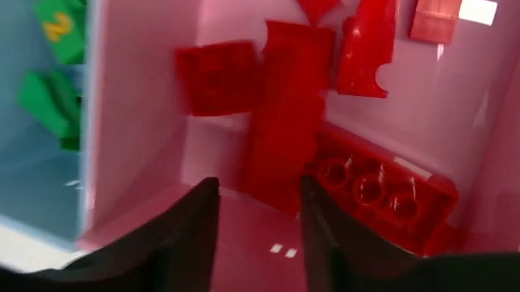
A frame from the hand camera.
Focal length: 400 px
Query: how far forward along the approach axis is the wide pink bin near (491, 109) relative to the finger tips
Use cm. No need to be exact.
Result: 3 centimetres
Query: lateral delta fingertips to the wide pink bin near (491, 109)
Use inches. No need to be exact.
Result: right: 4 inches
